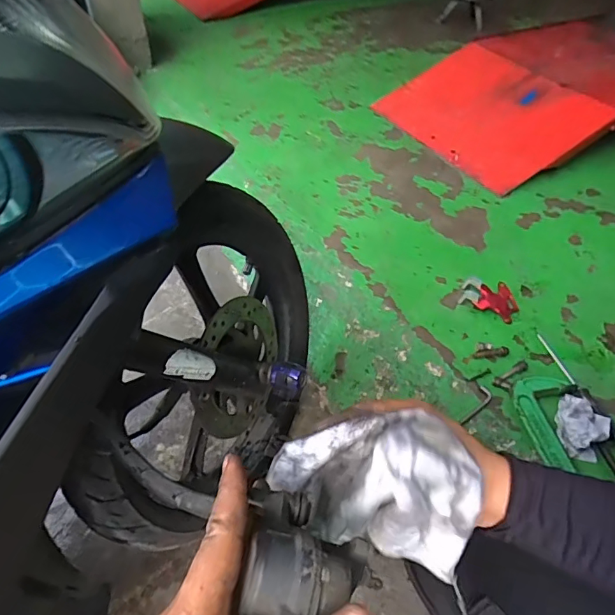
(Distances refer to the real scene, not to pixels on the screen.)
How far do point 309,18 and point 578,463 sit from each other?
2.184m

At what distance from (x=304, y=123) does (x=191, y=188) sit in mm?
1000

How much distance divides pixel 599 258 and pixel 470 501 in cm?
103.9

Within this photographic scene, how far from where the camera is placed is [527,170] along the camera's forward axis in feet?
4.329

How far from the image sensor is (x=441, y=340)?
3.003 feet

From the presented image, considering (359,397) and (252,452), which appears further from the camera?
(359,397)

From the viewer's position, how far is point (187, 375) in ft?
1.561

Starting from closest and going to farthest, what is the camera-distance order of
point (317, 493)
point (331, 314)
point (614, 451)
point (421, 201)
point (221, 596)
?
point (221, 596), point (317, 493), point (614, 451), point (331, 314), point (421, 201)

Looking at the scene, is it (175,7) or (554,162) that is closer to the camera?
(554,162)

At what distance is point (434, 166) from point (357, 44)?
0.965 metres

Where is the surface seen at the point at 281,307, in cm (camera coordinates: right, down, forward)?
(-4.3, 0.0, 77.6)

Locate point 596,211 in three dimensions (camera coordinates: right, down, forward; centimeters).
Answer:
(76.9, -25.4, 126.6)

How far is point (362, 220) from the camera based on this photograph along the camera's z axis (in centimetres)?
115.7

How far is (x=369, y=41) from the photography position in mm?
1992

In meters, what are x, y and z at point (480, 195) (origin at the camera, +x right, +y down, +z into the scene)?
(0.460, -0.298, 1.259)

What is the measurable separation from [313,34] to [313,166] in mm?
1125

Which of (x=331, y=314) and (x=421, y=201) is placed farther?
(x=421, y=201)

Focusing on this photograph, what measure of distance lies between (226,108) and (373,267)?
32.88 inches

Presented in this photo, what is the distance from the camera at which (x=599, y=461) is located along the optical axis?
76.4 cm

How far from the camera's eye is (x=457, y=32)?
2.191 meters

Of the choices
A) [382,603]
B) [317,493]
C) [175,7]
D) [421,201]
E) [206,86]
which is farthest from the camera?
[175,7]

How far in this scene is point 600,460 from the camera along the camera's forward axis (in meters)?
0.766

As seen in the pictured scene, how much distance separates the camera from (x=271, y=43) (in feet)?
6.255
